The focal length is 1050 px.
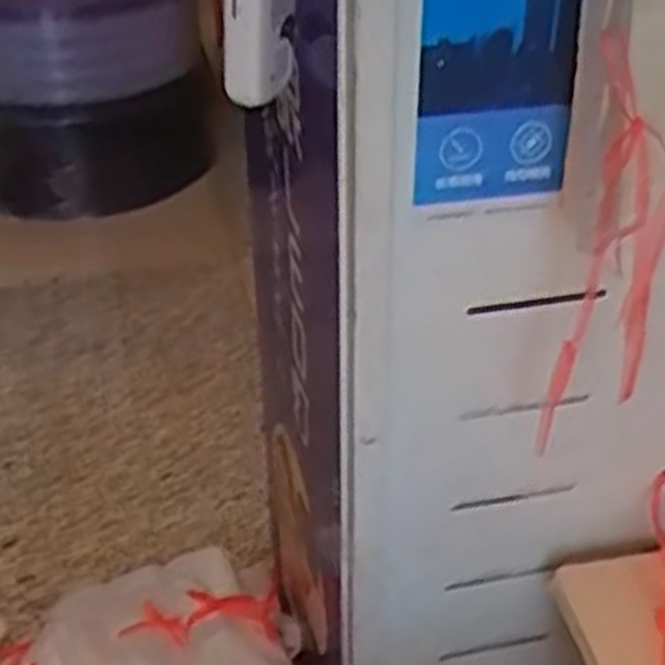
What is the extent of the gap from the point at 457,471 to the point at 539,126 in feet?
0.786

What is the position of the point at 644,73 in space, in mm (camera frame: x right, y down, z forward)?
(167, -139, 564)

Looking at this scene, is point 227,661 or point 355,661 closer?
point 355,661

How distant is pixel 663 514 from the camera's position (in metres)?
0.734

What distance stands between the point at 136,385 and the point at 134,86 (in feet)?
2.021

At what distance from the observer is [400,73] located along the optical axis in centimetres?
52.0

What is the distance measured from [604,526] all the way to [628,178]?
0.321 meters

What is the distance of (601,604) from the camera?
69.1cm

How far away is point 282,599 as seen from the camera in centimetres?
102.7

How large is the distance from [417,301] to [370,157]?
96mm

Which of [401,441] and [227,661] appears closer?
[401,441]

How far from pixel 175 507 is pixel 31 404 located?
0.325m

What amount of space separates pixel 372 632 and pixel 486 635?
95 mm

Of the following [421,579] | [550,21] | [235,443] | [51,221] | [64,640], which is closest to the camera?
[550,21]

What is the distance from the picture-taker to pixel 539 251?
1.976 ft

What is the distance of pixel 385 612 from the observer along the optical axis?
2.438 ft

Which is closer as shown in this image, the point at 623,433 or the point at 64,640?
the point at 623,433

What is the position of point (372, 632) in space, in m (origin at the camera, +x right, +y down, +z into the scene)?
(0.029, 0.216, 0.750)

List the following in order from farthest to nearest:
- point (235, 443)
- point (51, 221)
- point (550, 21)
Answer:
1. point (51, 221)
2. point (235, 443)
3. point (550, 21)

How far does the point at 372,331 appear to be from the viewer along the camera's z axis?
0.592 m

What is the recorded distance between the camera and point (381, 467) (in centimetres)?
65.7

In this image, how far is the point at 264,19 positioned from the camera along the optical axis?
54.9cm

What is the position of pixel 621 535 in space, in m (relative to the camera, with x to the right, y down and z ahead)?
(0.208, 0.146, 0.745)
